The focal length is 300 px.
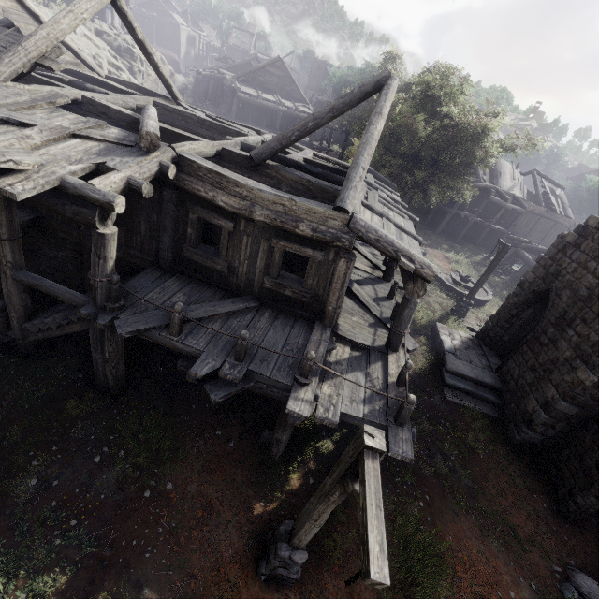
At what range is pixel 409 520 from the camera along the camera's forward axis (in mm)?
7414

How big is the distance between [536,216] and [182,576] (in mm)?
41399

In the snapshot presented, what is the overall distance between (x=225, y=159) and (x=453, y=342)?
41.6ft

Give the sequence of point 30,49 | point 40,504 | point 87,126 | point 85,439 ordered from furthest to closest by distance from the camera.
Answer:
point 30,49
point 85,439
point 87,126
point 40,504

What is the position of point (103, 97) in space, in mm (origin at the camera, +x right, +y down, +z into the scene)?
(-6624, -6813, 10117)

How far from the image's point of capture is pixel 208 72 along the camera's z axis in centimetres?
3312

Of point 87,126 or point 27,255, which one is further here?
point 27,255

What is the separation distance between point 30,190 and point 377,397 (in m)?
7.73

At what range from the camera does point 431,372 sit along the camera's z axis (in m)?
13.0

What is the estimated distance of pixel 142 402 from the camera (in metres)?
8.10

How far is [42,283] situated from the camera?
677 centimetres

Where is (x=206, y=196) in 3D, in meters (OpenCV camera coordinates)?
(-2.27, -2.52, 7.31)

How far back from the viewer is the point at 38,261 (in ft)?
31.0

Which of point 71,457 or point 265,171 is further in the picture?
point 265,171

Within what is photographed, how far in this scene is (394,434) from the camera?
246 inches

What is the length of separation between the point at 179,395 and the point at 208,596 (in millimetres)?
4451

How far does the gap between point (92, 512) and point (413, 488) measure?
25.8 ft

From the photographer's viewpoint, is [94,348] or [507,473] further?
[507,473]

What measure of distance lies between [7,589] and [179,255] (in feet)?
23.1

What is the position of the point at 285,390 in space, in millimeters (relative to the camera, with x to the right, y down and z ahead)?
(-300, 2016, 6617)

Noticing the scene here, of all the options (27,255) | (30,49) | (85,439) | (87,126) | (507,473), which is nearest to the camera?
(87,126)

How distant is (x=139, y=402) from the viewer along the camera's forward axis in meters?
8.10

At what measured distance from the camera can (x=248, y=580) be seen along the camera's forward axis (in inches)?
234
